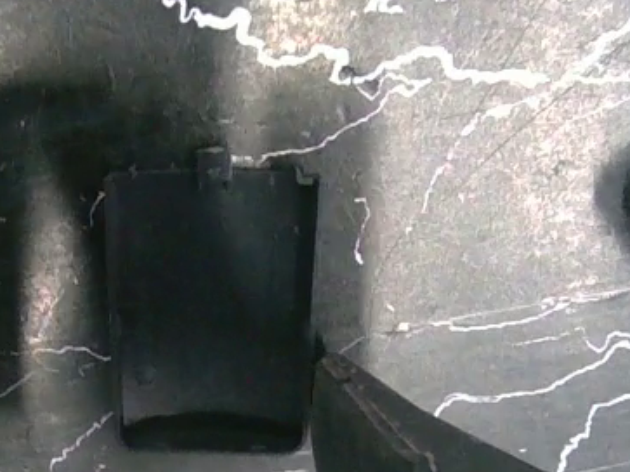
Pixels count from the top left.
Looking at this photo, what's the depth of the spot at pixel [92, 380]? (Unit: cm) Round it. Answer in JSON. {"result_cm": 15}
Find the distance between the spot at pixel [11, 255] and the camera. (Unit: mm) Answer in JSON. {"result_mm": 136}
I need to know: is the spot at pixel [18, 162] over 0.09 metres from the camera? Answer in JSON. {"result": true}
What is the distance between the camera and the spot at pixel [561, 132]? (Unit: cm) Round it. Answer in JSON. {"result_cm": 15}
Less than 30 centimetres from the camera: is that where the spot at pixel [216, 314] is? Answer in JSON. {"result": true}
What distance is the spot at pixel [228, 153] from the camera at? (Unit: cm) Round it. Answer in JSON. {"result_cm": 14}
